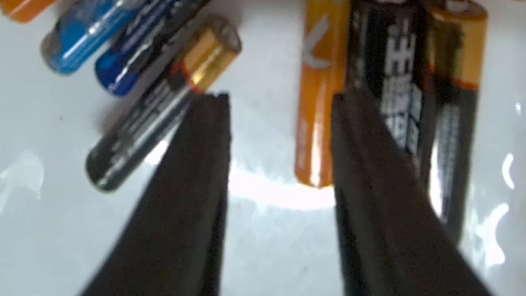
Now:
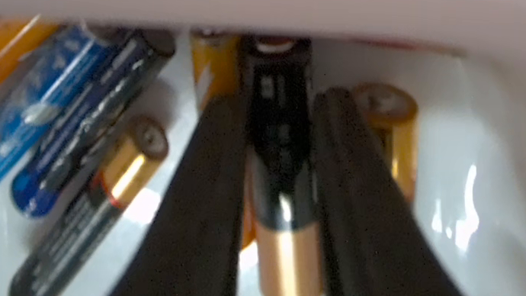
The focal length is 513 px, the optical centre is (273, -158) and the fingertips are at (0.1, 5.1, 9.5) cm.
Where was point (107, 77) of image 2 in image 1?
out of view
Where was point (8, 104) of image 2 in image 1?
out of view
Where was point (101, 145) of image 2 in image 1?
[180, 35]
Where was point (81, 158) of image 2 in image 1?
[161, 45]
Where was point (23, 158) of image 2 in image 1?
[109, 40]
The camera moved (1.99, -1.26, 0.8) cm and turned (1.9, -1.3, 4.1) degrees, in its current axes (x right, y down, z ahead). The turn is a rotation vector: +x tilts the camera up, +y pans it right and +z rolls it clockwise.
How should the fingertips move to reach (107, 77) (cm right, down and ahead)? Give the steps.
Same point in image 1: out of view, so can't triangulate
Depth by eye ≈ 10.0 cm
Right of the camera ≈ -3.3 cm
Down from the camera ≈ 4.3 cm
Offset = (right, down, depth) − fingertips = (-3.3, 4.3, 10.0) − (0.1, 5.1, 9.5) = (-3.4, -0.8, 0.5) cm
Between the fingers? maybe
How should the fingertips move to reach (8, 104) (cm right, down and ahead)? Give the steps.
Same point in image 1: out of view, so can't triangulate
Depth by eye ≈ 10.1 cm
Right of the camera ≈ -5.3 cm
Down from the camera ≈ 4.8 cm
Offset = (right, down, depth) − fingertips = (-5.3, 4.8, 10.1) − (0.1, 5.1, 9.5) = (-5.4, -0.3, 0.6) cm
Between the fingers? no
